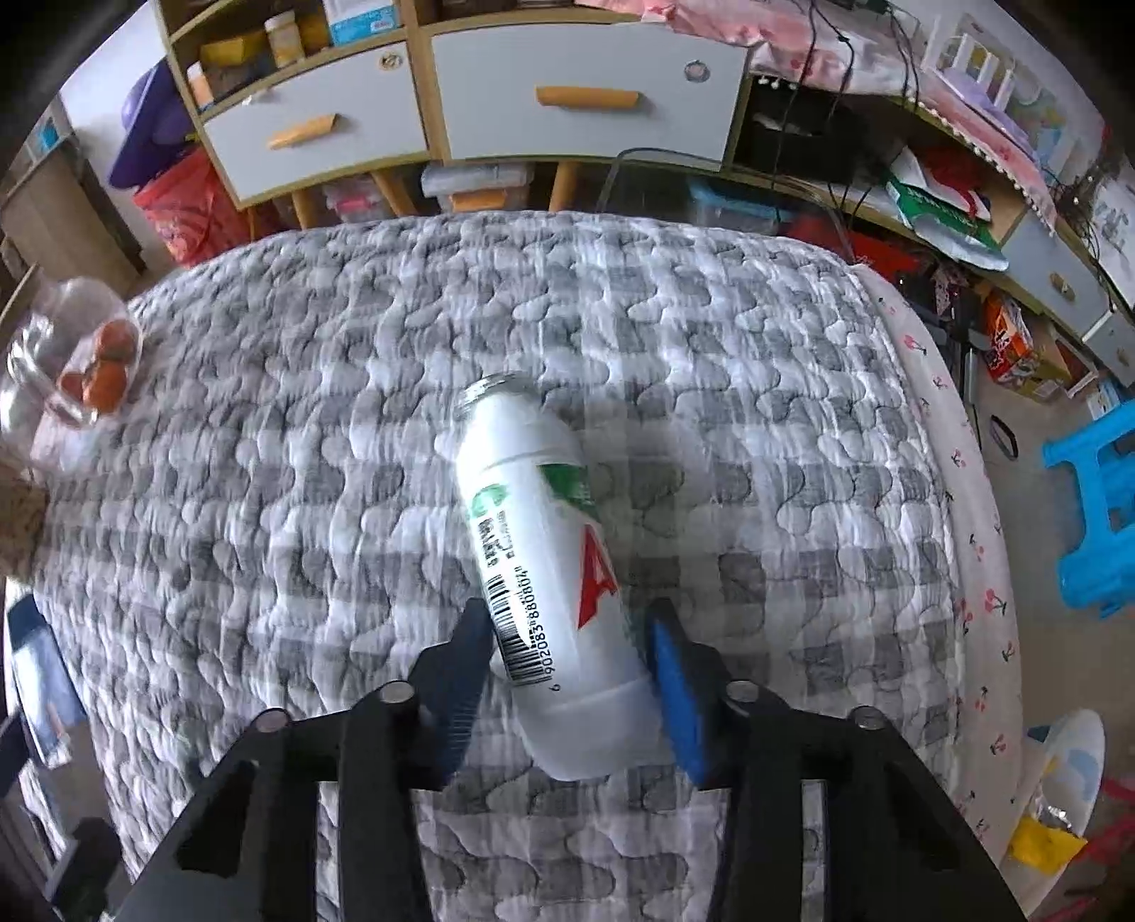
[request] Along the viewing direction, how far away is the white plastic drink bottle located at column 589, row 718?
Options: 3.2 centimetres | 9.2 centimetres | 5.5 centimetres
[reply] 9.2 centimetres
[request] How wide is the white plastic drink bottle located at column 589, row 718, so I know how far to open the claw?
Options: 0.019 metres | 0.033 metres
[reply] 0.033 metres
